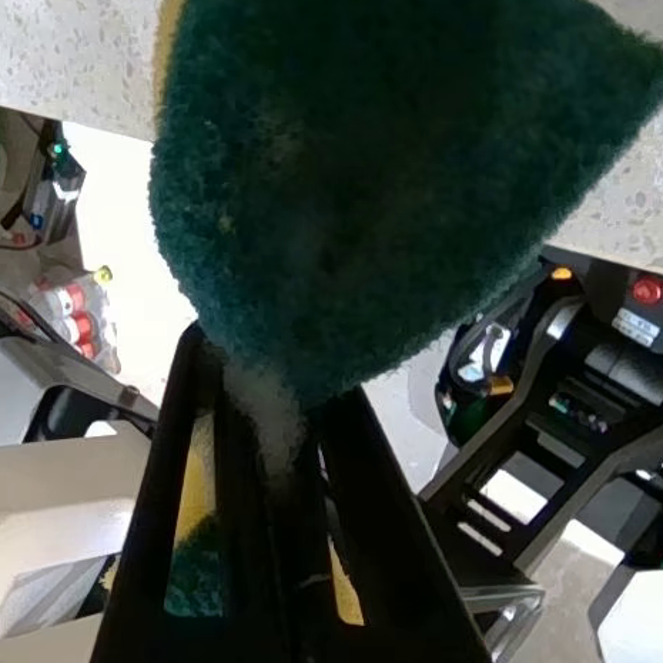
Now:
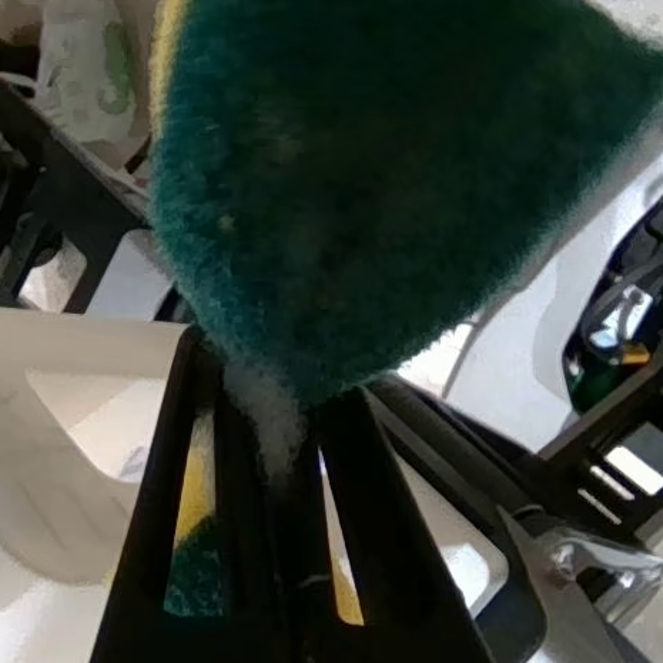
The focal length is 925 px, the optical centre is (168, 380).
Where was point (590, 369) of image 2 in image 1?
[462, 402]
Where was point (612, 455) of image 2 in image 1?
[487, 488]
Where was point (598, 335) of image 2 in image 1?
[465, 370]
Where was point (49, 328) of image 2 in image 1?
out of view
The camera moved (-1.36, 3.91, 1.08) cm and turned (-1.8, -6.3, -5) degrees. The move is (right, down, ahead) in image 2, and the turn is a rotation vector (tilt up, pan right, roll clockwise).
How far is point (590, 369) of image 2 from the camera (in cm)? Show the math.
Same point in image 1: (462, 402)
Lens distortion: small
Corrected for the turn = (462, 402) rotated by (1.8, 6.3, 5) degrees = (576, 404)
Disparity in y = 404 - 369 = 35 px
Pixels from centre = 404 - 380 = 24 px
Depth = (focal length * move down - pixels from centre * move ahead) / disparity = (925 * 3.91 - 24 * 1.08) / 35 = (3616.75 - 25.92) / 35 = 3590.83 / 35 = 102.6 cm
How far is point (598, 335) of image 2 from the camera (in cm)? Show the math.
Same point in image 1: (465, 370)
Lens distortion: small
Corrected for the turn = (465, 370) rotated by (1.8, 6.3, 5) degrees = (583, 372)
Disparity in y = 372 - 335 = 37 px
Pixels from centre = 372 - 380 = -8 px
Depth = (focal length * move down - pixels from centre * move ahead) / disparity = (925 * 3.91 - (-8) * 1.08) / 37 = (3616.75 - (-8.64)) / 37 = 3625.39 / 37 = 98.0 cm
